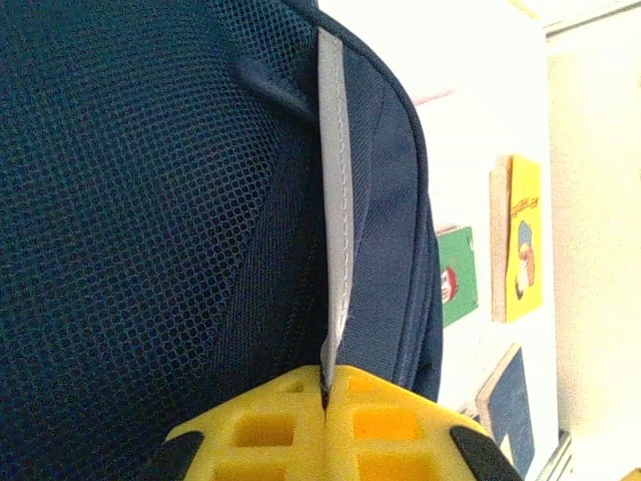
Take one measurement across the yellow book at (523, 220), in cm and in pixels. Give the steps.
Real span ≈ 21.0 cm
Endpoints: (523, 157), (523, 314)
Apparent span = 314 - 157 = 157 px
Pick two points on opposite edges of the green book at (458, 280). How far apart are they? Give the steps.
Real span ≈ 9.5 cm
Endpoints: (454, 227), (461, 316)
Apparent span = √((461 - 454)² + (316 - 227)²) = 89 px
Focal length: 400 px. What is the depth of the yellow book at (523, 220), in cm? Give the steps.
Distance from the camera = focal length · real span / apparent span = 400 · 21.0 / 157 = 53.5 cm
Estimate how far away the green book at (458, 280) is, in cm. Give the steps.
Distance from the camera = focal length · real span / apparent span = 400 · 9.5 / 89 = 42.7 cm
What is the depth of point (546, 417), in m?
0.643
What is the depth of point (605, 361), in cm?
69.0
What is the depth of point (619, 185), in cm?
64.3
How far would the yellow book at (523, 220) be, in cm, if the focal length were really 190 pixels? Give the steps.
Distance from the camera = focal length · real span / apparent span = 190 · 21.0 / 157 = 25.4 cm
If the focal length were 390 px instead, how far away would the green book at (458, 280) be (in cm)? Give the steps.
Distance from the camera = focal length · real span / apparent span = 390 · 9.5 / 89 = 41.6 cm
